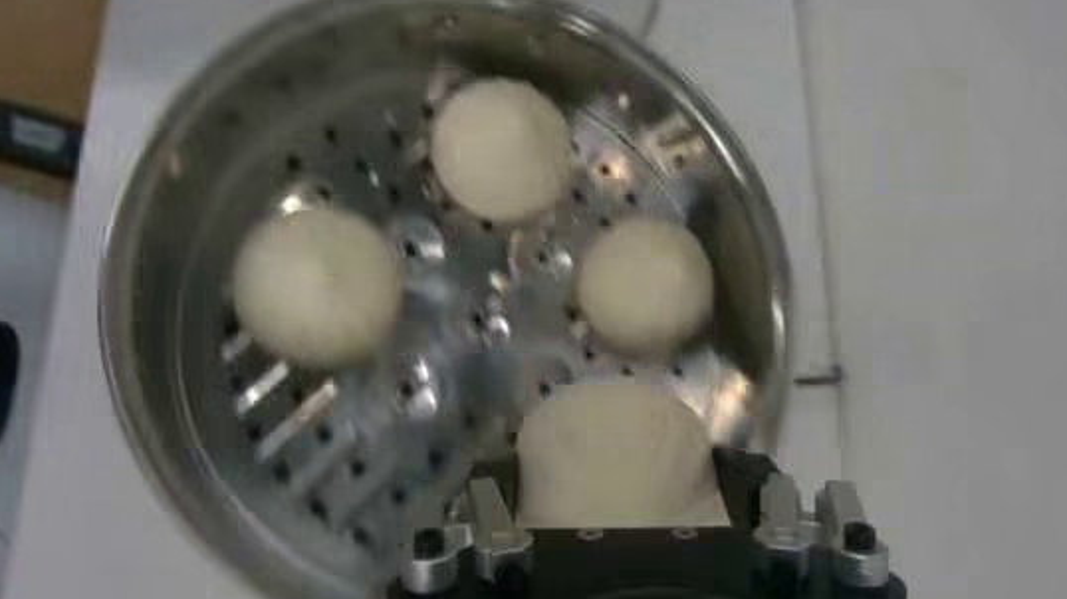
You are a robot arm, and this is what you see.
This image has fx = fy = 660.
Operator: How much jaw opening does the steamed baozi require, in centimetres?
Robot: 7.5 centimeters wide.
Operator: Seen from the camera, which is farther off, the steamed baozi or the steamer?
Robot: The steamed baozi is more distant.
